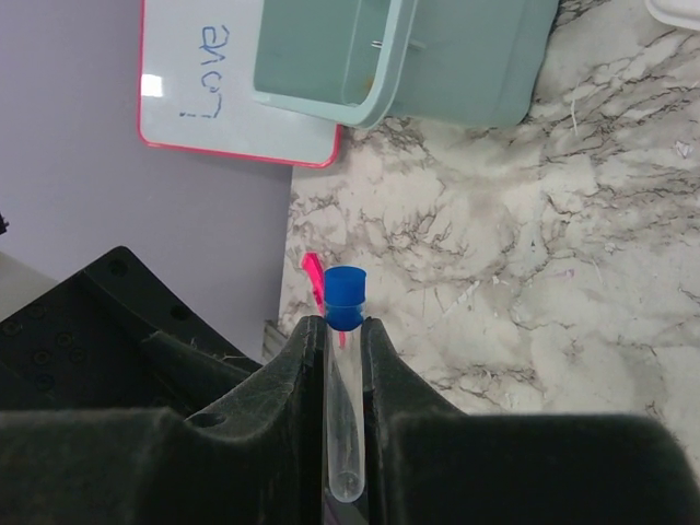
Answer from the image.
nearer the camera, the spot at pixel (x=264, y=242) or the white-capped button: not visible
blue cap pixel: (x=345, y=289)
